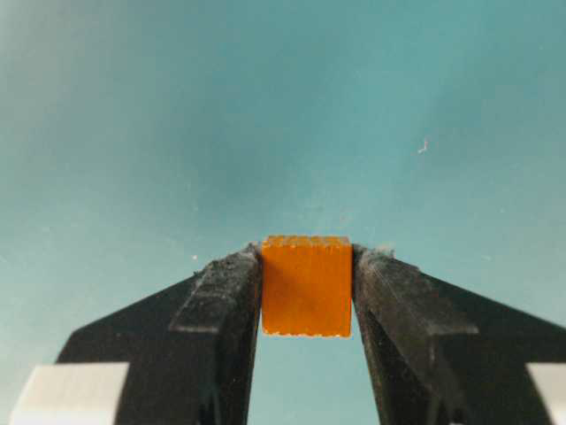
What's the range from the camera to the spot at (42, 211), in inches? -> 9.8 inches.
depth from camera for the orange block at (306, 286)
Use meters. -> 0.143 meters.
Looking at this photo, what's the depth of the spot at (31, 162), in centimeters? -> 24.7 centimeters.
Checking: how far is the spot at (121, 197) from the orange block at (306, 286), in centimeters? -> 12.9 centimeters.
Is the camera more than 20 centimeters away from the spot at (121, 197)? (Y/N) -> Y.
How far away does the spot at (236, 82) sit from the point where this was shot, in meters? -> 0.236 meters.
